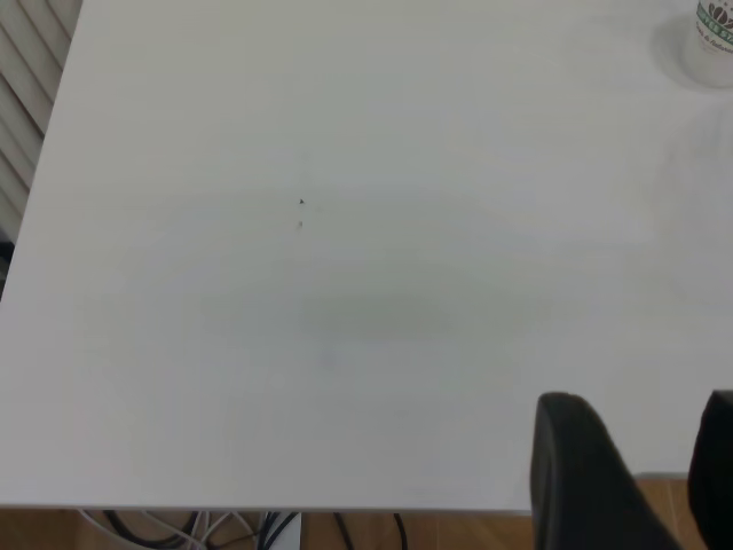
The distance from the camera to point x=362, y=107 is 61.9 cm.
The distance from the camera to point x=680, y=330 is 51.9 cm.
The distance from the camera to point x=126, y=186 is 58.8 cm.
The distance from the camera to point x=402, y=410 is 49.8 cm.
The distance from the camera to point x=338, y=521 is 114.9 cm.
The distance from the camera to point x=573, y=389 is 50.1 cm.
